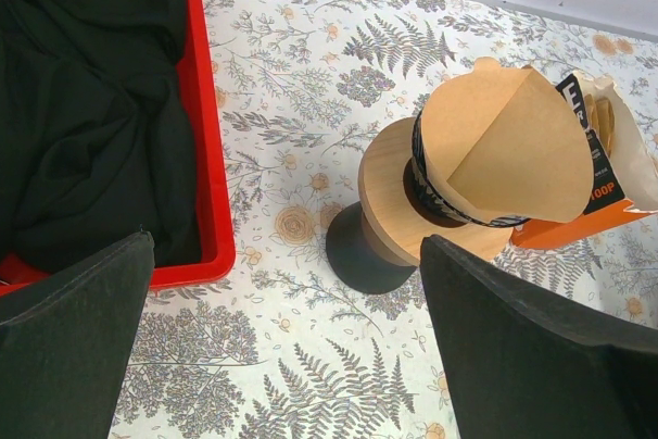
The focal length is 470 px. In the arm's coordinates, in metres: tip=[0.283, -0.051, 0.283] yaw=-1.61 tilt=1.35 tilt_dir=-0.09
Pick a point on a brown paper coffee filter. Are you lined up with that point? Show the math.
Brown paper coffee filter: at (504, 139)
Spot straight below the gripper: (216, 350)
Gap right in the image: about 0.164 m
Gap up in the image: about 0.113 m
Image right, in the arm's axes = (cos(yaw), sin(yaw)) = (cos(-1.61), sin(-1.61)) = (-0.039, -0.999)
Image up, in the arm's axes = (-sin(yaw), cos(yaw)) = (0.999, -0.039)
Move = gap right * image right + gap up * image up = 0.164 * (-0.039, -0.999) + 0.113 * (0.999, -0.039) = (0.106, -0.168) m
Goal = tip + move = (0.283, -0.051) + (0.106, -0.168) = (0.389, -0.219) m
Length of the move = sqrt(0.106^2 + (-0.168)^2) = 0.199 m
Lined up (within 0.02 m)? 0.199 >= 0.02, so no
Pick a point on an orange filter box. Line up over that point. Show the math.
Orange filter box: at (638, 191)
Spot straight below the gripper: (216, 350)
Gap right in the image: about 0.366 m
Gap up in the image: about 0.134 m
Image right, in the arm's axes = (cos(yaw), sin(yaw)) = (cos(-1.61), sin(-1.61)) = (-0.039, -0.999)
Image up, in the arm's axes = (-sin(yaw), cos(yaw)) = (0.999, -0.039)
Move = gap right * image right + gap up * image up = 0.366 * (-0.039, -0.999) + 0.134 * (0.999, -0.039) = (0.120, -0.371) m
Goal = tip + move = (0.283, -0.051) + (0.120, -0.371) = (0.403, -0.422) m
Length of the move = sqrt(0.120^2 + (-0.371)^2) = 0.390 m
Lined up already (within 0.02 m)? 0.390 >= 0.02, so no
